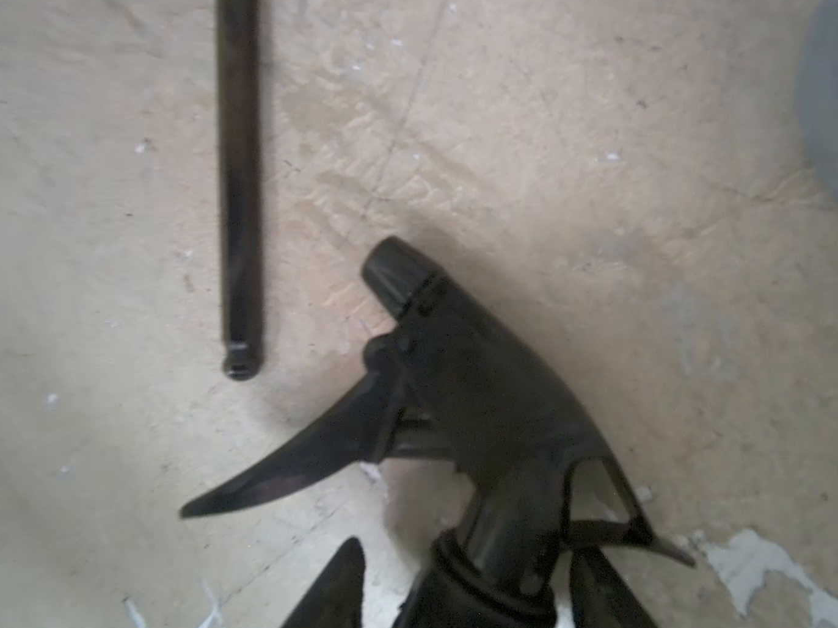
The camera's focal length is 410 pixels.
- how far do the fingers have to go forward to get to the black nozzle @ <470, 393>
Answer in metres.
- 0.010 m
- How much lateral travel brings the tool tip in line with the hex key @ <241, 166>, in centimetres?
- 5.9 cm left
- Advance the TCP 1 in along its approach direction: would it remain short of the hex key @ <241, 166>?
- yes
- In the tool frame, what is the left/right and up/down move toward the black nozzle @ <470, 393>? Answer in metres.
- 0.001 m right and 0.037 m up
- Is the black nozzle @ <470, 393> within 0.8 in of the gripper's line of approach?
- no
